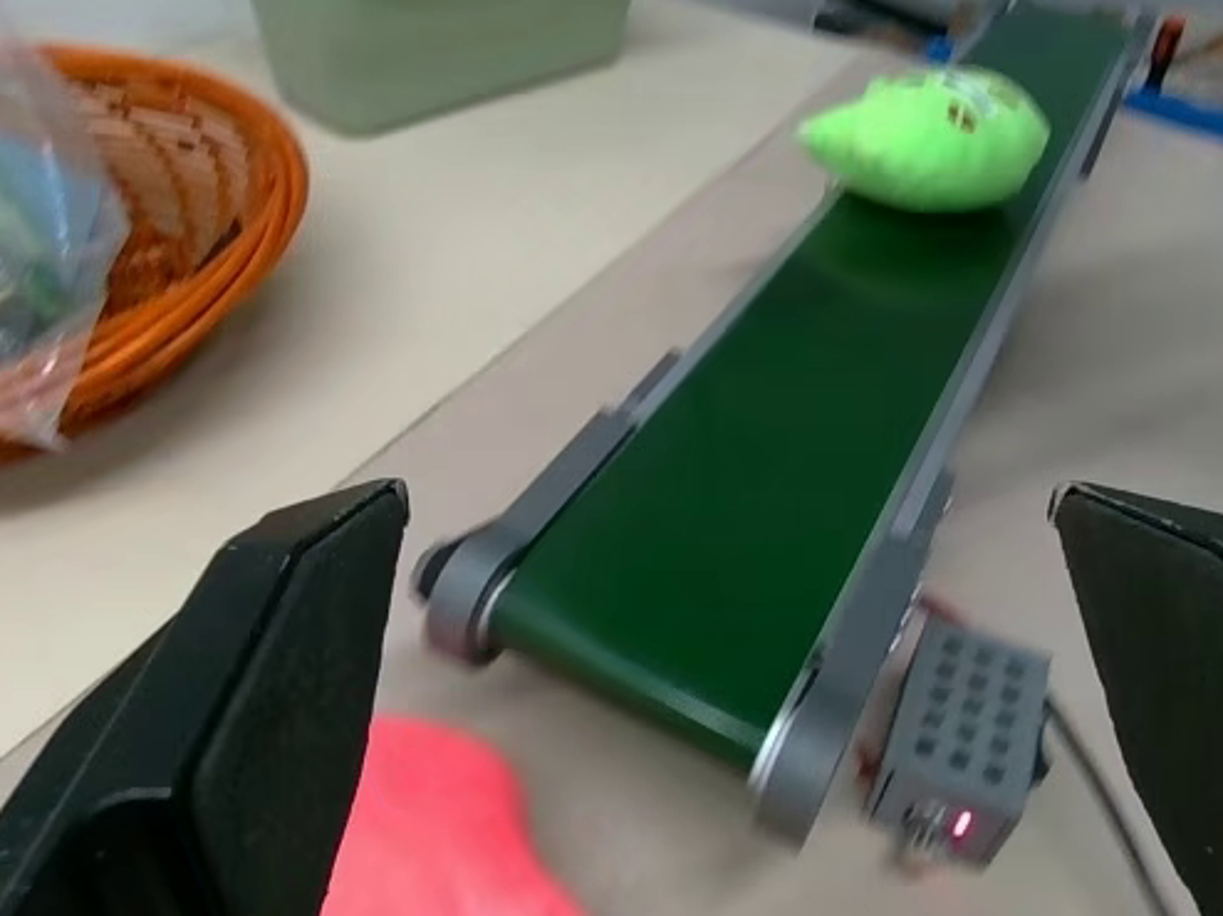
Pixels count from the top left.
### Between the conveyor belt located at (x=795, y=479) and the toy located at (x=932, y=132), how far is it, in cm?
18.2 centimetres.

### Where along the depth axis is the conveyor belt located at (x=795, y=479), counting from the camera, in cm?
29.0 centimetres.

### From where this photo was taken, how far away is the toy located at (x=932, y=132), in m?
0.388 metres.

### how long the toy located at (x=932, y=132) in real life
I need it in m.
0.106 metres.

